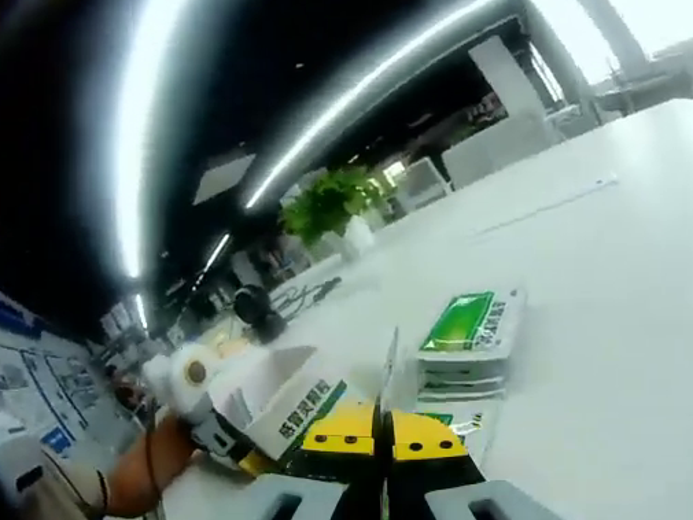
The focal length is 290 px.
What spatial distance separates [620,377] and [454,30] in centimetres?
425.2

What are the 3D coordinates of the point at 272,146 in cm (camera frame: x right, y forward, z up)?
(-110.1, 384.7, 160.9)

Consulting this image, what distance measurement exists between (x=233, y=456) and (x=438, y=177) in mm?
2758

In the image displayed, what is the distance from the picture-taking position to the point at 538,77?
2864 millimetres

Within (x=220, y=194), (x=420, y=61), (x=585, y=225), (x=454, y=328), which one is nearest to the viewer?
(x=454, y=328)

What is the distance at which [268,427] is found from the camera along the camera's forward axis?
14.4 centimetres

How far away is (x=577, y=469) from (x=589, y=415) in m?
0.03

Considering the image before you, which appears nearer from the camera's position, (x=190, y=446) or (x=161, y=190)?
(x=190, y=446)

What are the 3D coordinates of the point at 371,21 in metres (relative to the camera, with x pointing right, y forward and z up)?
(0.128, 2.305, 2.528)

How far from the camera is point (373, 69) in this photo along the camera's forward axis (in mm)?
3195

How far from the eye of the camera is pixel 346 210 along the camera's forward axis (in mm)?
889

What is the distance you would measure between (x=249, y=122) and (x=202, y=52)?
1.35 meters

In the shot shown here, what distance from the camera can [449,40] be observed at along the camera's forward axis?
2920 millimetres

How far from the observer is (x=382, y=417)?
9.7 cm

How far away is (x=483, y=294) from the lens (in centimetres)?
20.7

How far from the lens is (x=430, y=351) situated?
18.2 centimetres

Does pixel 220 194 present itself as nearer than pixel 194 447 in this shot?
No

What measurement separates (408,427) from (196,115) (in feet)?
10.61

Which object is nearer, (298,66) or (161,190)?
(298,66)

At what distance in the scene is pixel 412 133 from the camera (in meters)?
4.18

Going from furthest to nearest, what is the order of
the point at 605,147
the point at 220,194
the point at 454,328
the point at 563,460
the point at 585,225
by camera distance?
the point at 220,194 > the point at 605,147 > the point at 585,225 > the point at 454,328 > the point at 563,460

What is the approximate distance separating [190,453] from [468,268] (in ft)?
1.51

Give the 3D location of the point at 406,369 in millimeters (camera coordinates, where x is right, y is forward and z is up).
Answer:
(50, 233, -95)
